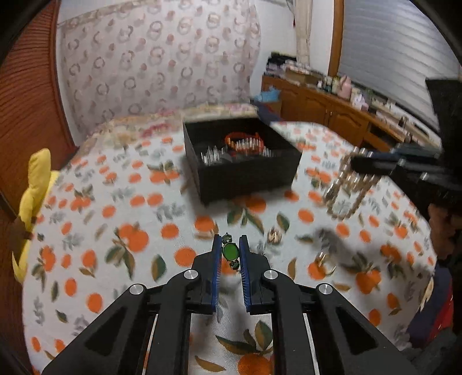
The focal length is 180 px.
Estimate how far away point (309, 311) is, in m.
0.062
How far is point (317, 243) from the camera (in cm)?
17.5
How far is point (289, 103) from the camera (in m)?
1.661
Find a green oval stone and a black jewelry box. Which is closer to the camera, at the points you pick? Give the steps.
Green oval stone: pixel (230, 249), depth ≈ 11.7 cm
Black jewelry box: pixel (230, 180), depth ≈ 19.3 cm
Depths: 11.7 < 19.3
Answer: green oval stone
